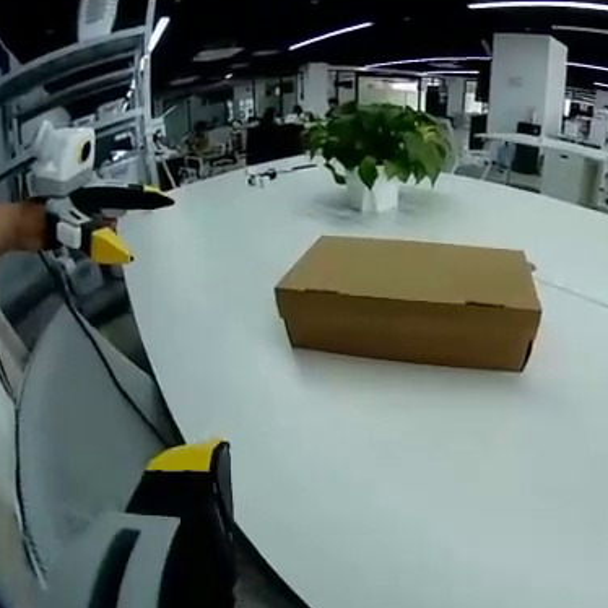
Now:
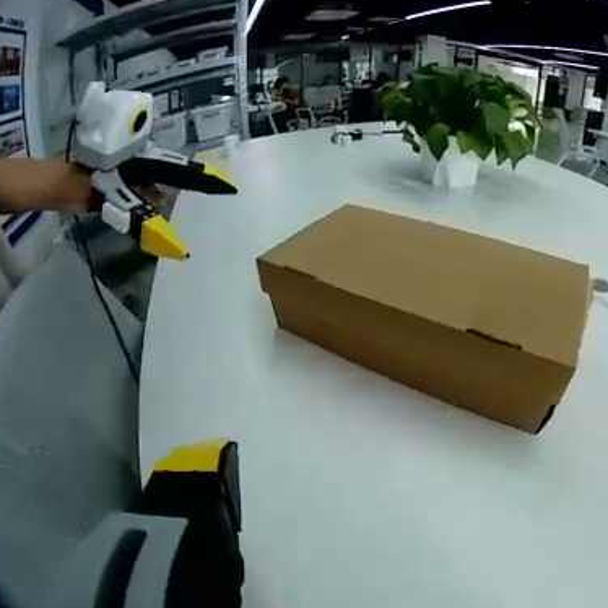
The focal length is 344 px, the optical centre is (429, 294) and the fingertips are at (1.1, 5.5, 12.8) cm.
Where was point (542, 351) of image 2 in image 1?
[519, 305]
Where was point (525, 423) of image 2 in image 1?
[511, 365]
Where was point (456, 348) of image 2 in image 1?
[454, 321]
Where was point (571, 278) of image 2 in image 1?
[515, 260]
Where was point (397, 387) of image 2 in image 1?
[406, 366]
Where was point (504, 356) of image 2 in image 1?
[491, 317]
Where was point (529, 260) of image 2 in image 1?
[479, 254]
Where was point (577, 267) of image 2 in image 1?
[516, 252]
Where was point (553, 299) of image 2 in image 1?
[509, 275]
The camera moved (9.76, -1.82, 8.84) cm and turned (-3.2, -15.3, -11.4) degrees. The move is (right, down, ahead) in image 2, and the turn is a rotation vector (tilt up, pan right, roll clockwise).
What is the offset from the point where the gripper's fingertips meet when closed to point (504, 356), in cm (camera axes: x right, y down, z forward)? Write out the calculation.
In image 1: (491, 317)
Lens distortion: small
With the camera's turn undone = (491, 317) rotated by (3.2, 15.3, 11.4) degrees = (588, 321)
Parallax in x = 588 - 504 = 84 px
Pixels from centre = 588 - 429 = 159 px
Depth = (focal length · move right - pixels from centre · move ahead) / parallax = (344 · 9.76 - 159 · 8.84) / 84 = (3357.44 - 1405.56) / 84 = 1951.88 / 84 = 23.2 cm
Right of the camera ≈ 5.2 cm
Down from the camera ≈ 4.3 cm
Offset = (right, down, depth) - fingertips = (5.2, 4.3, 23.2) - (1.1, 5.5, 12.8) = (4.1, -1.2, 10.4) cm
Between the fingers? no
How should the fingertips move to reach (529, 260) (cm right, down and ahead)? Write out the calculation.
In image 1: (479, 254)
Lens distortion: small
With the camera's turn undone = (479, 254) rotated by (3.2, 15.3, 11.4) degrees = (589, 252)
Parallax in x = 589 - 529 = 60 px
Pixels from centre = 589 - 429 = 160 px
Depth = (focal length · move right - pixels from centre · move ahead) / parallax = (344 · 9.76 - 160 · 8.84) / 60 = (3357.44 - 1414.4) / 60 = 1943.04 / 60 = 32.4 cm
Right of the camera ≈ 9.7 cm
Down from the camera ≈ -3.3 cm
Offset = (right, down, depth) - fingertips = (9.7, -3.3, 32.4) - (1.1, 5.5, 12.8) = (8.6, -8.8, 19.6) cm
Between the fingers? no
